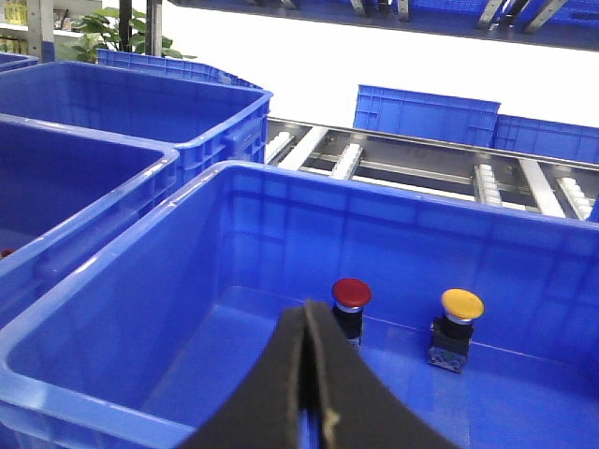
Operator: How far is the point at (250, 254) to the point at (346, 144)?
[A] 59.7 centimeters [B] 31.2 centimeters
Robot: A
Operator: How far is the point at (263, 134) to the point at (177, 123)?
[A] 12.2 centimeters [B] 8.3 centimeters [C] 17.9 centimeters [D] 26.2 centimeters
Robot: C
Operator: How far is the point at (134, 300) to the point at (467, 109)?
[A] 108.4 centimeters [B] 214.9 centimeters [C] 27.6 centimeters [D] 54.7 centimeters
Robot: A
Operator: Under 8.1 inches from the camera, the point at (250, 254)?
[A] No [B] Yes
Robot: A
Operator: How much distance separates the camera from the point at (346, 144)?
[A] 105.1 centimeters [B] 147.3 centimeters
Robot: A
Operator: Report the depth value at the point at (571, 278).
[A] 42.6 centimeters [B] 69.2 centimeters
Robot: A
